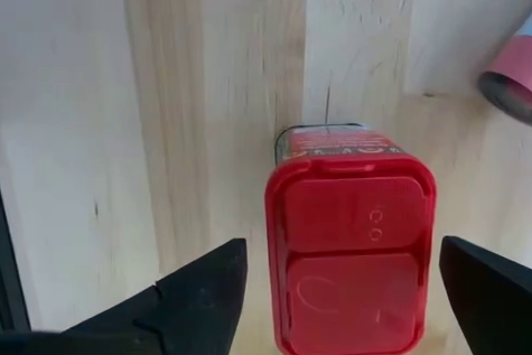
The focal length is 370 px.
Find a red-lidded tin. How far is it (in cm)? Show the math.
Position in the image: (347, 264)
Edges: (268, 243), (430, 243)
Apparent size = 430 - 268 = 162 px
Actual size: about 4.5 cm
Distance from the camera = focal length * actual size / apparent size = 370 * 4.5 / 162 = 10.3 cm
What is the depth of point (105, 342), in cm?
4.6
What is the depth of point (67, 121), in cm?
16.0
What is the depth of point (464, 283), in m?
0.09
